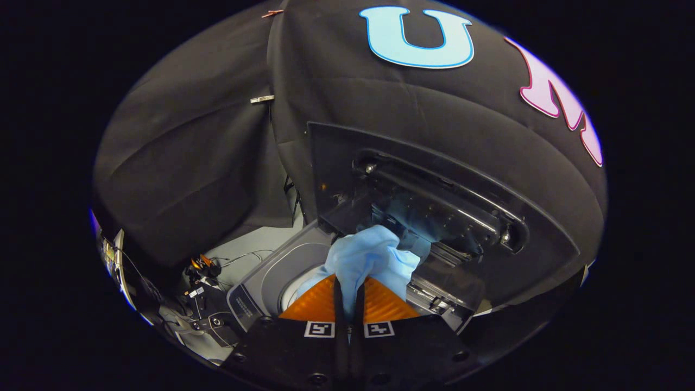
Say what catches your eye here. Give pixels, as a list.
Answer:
- light blue garment [369, 258]
- washing machine lid [434, 190]

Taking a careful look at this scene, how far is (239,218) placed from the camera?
1032 millimetres

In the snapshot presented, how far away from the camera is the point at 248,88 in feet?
1.762

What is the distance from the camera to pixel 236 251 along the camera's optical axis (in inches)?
41.57

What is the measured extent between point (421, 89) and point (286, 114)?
0.620m

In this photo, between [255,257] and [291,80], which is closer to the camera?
[291,80]

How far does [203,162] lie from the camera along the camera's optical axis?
629 mm

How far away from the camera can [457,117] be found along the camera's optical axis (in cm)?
32.3

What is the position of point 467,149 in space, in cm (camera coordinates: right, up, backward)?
(28.5, 15.2, -35.8)

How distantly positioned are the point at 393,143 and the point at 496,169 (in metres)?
0.356

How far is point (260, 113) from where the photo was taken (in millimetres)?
669

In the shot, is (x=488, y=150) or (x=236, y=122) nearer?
(x=488, y=150)

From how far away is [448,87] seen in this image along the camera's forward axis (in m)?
0.283

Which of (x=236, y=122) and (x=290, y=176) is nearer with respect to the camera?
(x=236, y=122)

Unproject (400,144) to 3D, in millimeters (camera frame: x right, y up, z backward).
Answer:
(47, 65, -161)

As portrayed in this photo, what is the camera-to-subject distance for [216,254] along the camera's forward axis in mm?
1013

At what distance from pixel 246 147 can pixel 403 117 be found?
2.492 ft

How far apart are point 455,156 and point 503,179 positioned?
150 mm
